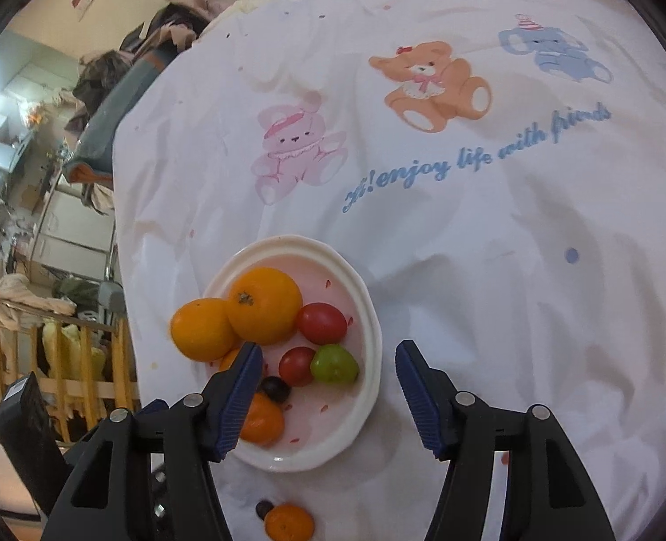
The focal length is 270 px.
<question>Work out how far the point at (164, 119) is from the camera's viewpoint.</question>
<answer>0.40 metres</answer>
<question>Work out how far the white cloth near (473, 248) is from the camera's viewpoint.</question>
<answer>0.16 metres</answer>
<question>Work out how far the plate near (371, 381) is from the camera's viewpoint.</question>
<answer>0.16 metres</answer>
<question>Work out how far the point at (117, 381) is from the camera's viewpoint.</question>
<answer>1.06 metres</answer>
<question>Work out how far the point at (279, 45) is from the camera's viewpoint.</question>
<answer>0.34 metres</answer>
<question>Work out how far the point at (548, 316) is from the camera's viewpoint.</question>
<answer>0.13 metres</answer>
